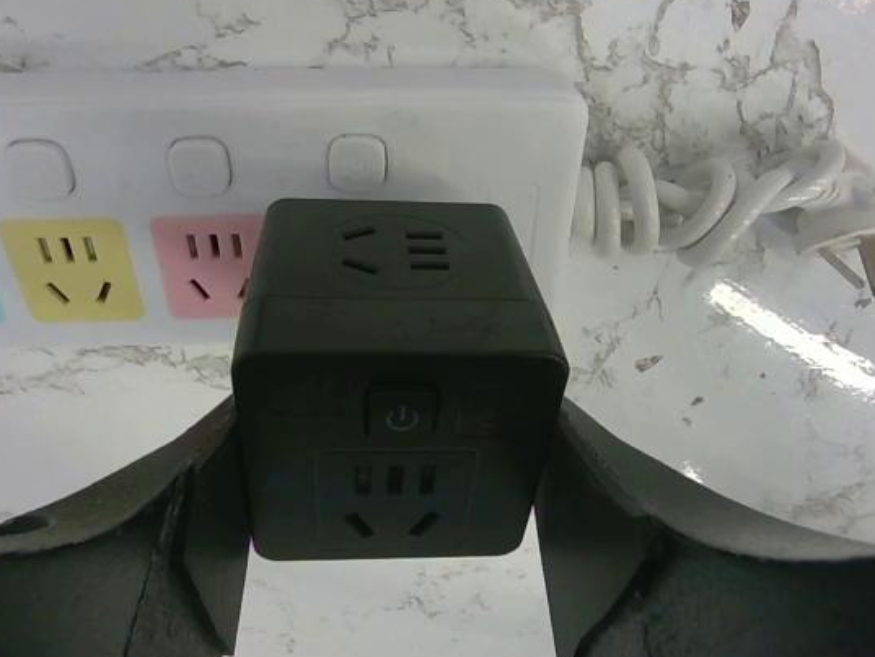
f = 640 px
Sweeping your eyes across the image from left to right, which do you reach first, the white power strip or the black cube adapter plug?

The white power strip.

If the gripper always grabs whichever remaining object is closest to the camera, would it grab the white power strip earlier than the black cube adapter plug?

No.

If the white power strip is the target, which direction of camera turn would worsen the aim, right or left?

Right.

